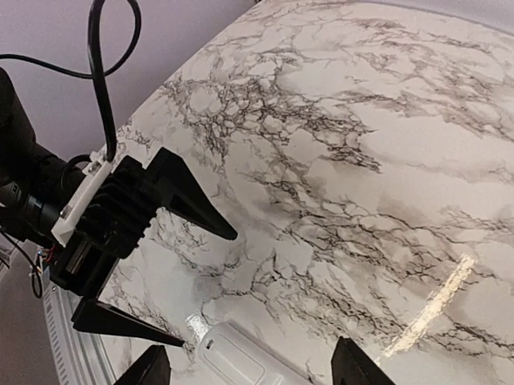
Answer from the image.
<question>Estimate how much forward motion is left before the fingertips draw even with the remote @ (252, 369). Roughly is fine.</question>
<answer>Something like 8 centimeters.</answer>
